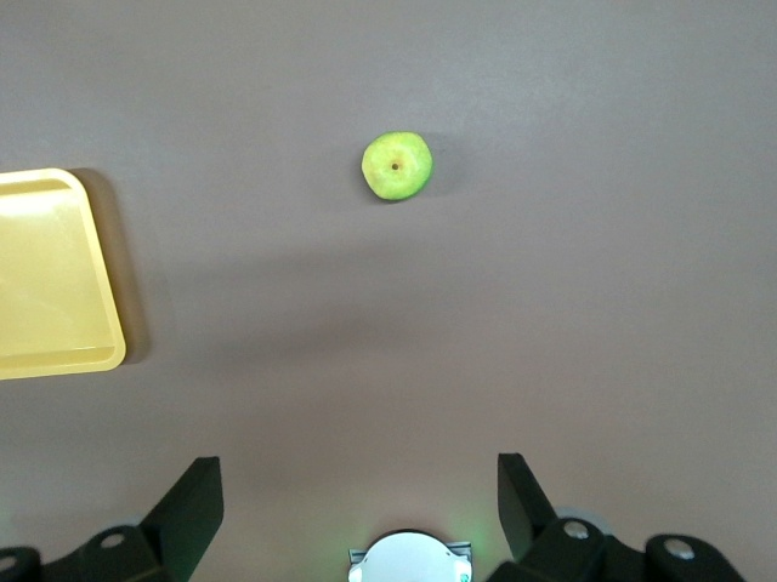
Prompt: How far away is the round green apple from the hand's fingertips?
Response: 39.7 cm

